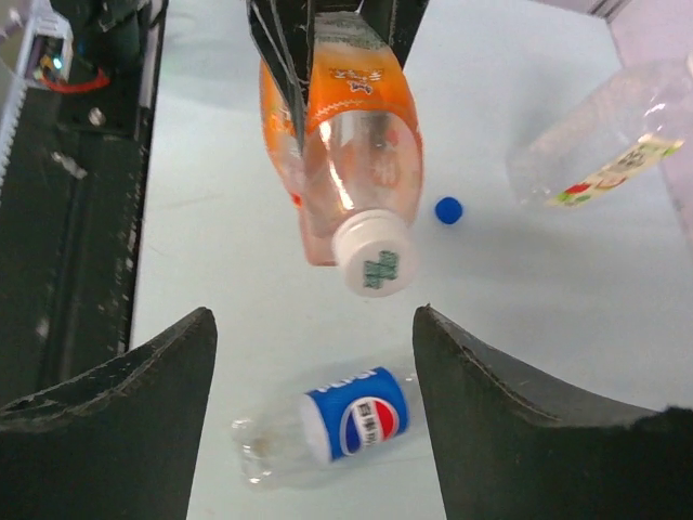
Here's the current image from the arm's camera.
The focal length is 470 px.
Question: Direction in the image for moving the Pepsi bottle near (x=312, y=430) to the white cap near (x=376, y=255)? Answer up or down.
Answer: up

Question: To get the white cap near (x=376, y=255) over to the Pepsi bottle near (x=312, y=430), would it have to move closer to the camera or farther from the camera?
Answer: farther

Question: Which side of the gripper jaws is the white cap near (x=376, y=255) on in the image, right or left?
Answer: right

